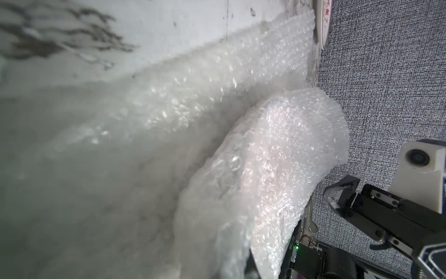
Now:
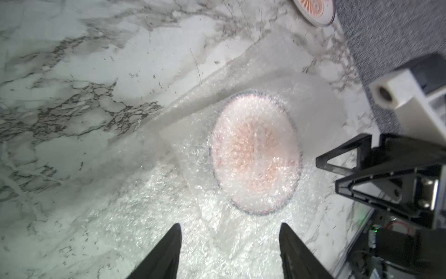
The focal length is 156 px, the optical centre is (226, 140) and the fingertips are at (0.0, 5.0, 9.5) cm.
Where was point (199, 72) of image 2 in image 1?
[229, 11]
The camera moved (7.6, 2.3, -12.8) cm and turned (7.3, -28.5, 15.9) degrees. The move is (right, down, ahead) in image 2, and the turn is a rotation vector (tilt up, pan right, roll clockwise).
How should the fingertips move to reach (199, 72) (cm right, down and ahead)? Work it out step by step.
In image 1: (229, 11)
Lens distortion: small
Without the rotation = (229, 11) rotated by (-7.3, 28.5, -15.9) degrees = (274, 26)
Shift in x = 274 − 199 = 75 px
Pixels from centre = 274 − 226 = 48 px
Depth = (focal length × move right − pixels from centre × move ahead) / shift = (156 × 7.6 − 48 × (-12.8)) / 75 = (1185.6 − (-614.4)) / 75 = 1800 / 75 = 24.0 cm
Right of the camera ≈ -4.1 cm
Down from the camera ≈ -9.8 cm
Offset = (right, down, depth) − fingertips = (-4.1, -9.8, 24.0) − (0.0, 5.0, 9.5) = (-4.1, -14.8, 14.5) cm
Between the fingers? no
